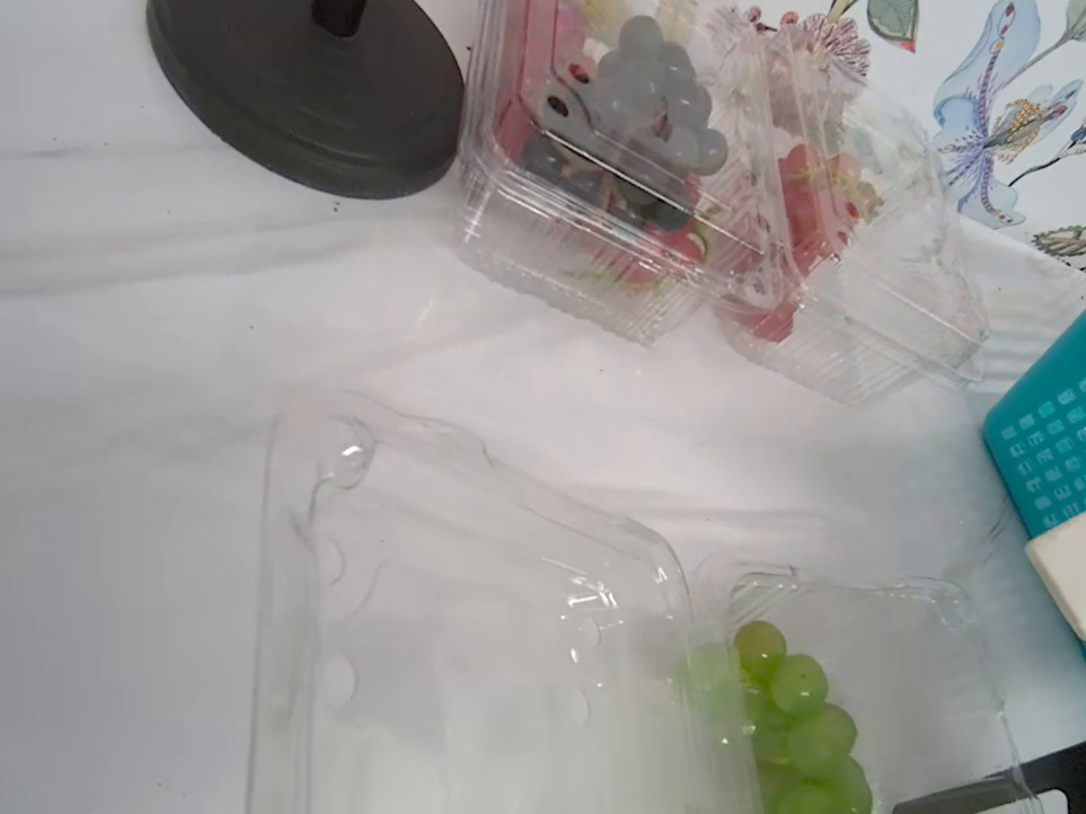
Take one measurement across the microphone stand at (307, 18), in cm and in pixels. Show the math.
Actual span: about 10.4 cm
Edge pixels: (149, 41), (417, 3)
Span in pixels = sqrt((417 - 149)^2 + (41 - 3)^2) = 271 px
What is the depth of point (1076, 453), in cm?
41.3
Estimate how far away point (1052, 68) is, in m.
0.516
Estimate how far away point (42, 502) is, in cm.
18.5
